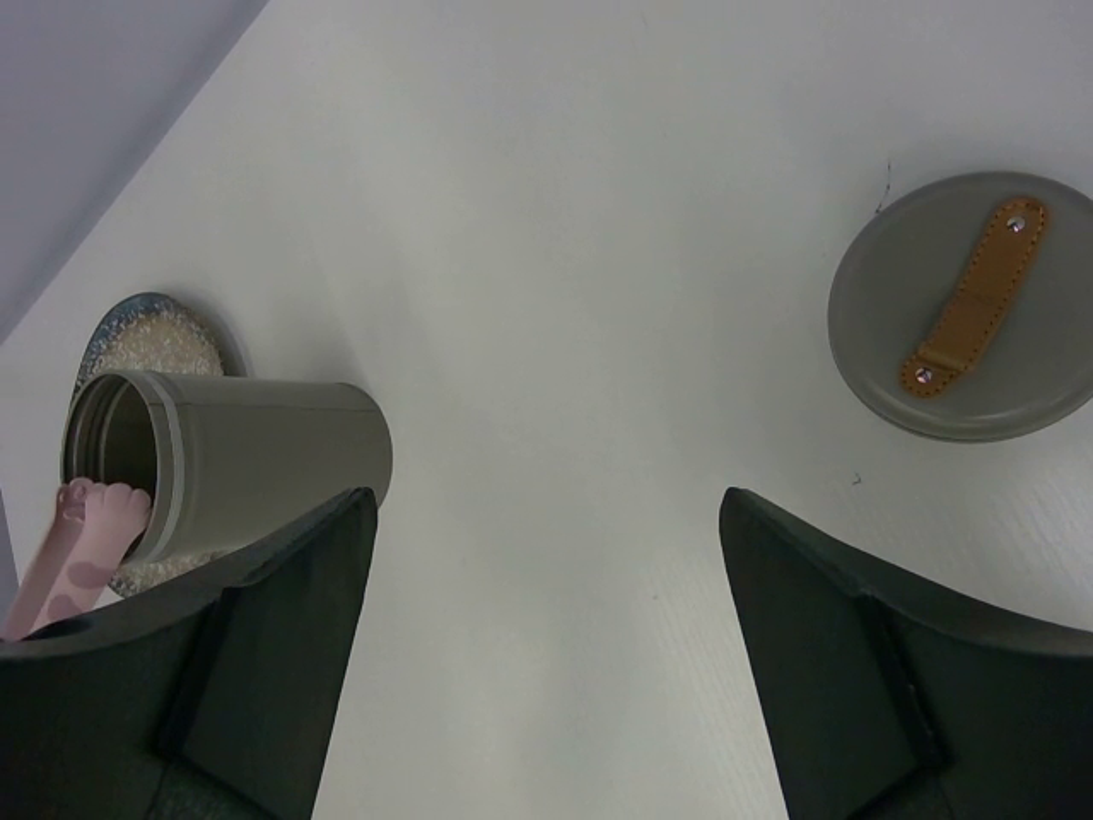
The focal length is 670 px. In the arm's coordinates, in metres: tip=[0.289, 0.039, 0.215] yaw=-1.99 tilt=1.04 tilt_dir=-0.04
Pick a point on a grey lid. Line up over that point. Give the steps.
Grey lid: pixel (900, 269)
Going straight down, the gripper lands at: (779, 477)
Offset right in the picture ≈ 0.058 m
Offset up in the picture ≈ 0.086 m
Picture right, in the arm's axes = (cos(yaw), sin(yaw)) = (cos(-1.99), sin(-1.99)) = (-0.407, -0.913)
Picture up, in the arm's axes = (-sin(yaw), cos(yaw)) = (0.913, -0.407)
Move = offset right * picture right + offset up * picture up = 0.058 * (-0.407, -0.913) + 0.086 * (0.913, -0.407) = (0.055, -0.088) m
New position = tip + move = (0.289, 0.039) + (0.055, -0.088) = (0.344, -0.049) m
Distance to move = sqrt(0.055^2 + (-0.088)^2) = 0.104 m
Lined up before moving (within 0.02 m)? 0.104 >= 0.02, so no
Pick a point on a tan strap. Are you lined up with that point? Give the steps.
Tan strap: pixel (958, 340)
Going straight down, the gripper lands at: (779, 477)
Offset right in the picture ≈ 0.078 m
Offset up in the picture ≈ 0.053 m
Picture right, in the arm's axes = (cos(yaw), sin(yaw)) = (cos(-1.99), sin(-1.99)) = (-0.407, -0.913)
Picture up, in the arm's axes = (-sin(yaw), cos(yaw)) = (0.913, -0.407)
Move = offset right * picture right + offset up * picture up = 0.078 * (-0.407, -0.913) + 0.053 * (0.913, -0.407) = (0.017, -0.093) m
New position = tip + move = (0.289, 0.039) + (0.017, -0.093) = (0.306, -0.054) m
Distance to move = sqrt(0.017^2 + (-0.093)^2) = 0.095 m
Lined up (within 0.02 m)? 0.095 >= 0.02, so no
